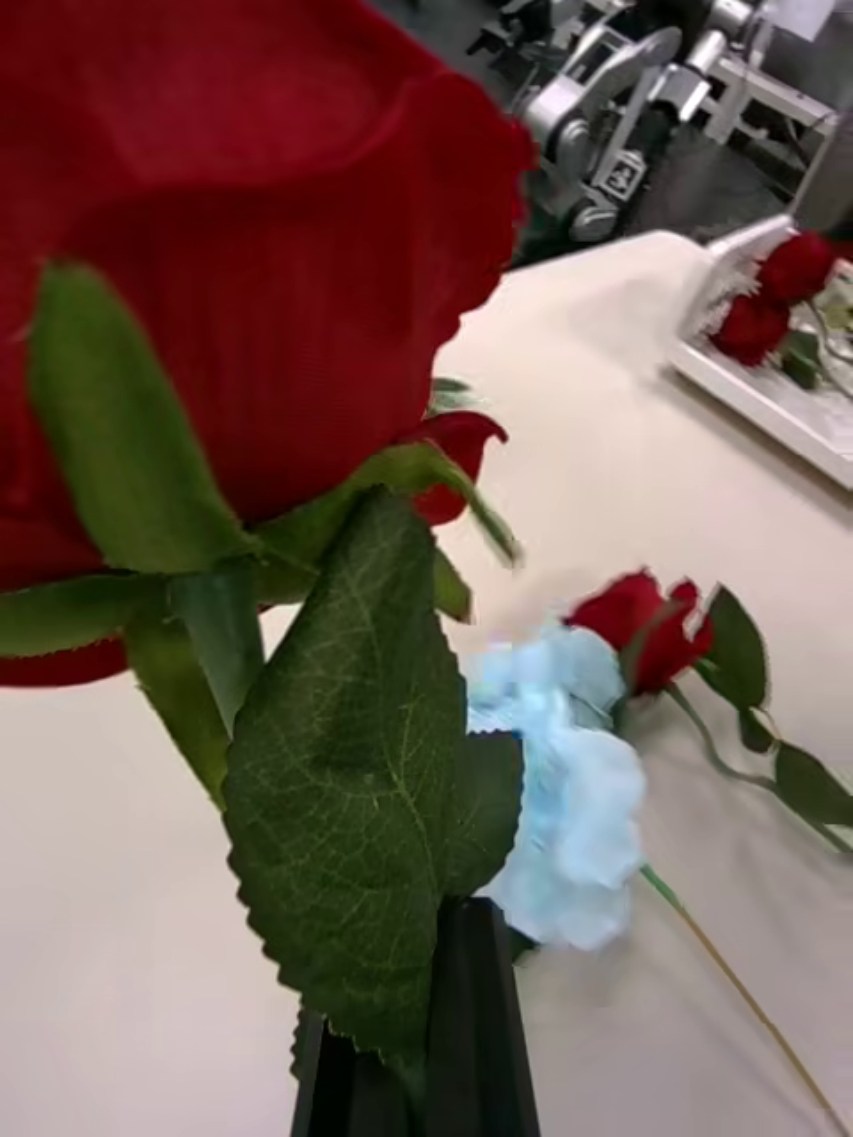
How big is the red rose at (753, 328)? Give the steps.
True size ≈ 6.2 cm
Endpoints: (728, 314), (779, 343)
Size in the image = √((779 - 728)² + (343 - 314)²) = 59 px
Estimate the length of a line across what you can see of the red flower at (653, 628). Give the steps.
True size ≈ 6.1 cm
Endpoints: (610, 584), (690, 665)
Size in the image = √((690 - 610)² + (665 - 584)²) = 114 px
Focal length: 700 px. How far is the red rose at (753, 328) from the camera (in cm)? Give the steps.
Distance = focal length × true size / size in the image = 700 × 6.2 / 59 = 73.6 cm
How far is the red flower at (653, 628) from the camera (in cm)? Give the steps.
Distance = focal length × true size / size in the image = 700 × 6.1 / 114 = 37.5 cm
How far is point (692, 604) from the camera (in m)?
0.394
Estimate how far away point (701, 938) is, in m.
0.339
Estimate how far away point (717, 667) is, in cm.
38.7
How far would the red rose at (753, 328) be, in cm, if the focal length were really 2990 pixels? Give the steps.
Distance = focal length × true size / size in the image = 2990 × 6.2 / 59 = 314.2 cm
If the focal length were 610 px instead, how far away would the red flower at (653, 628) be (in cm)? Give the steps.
Distance = focal length × true size / size in the image = 610 × 6.1 / 114 = 32.6 cm
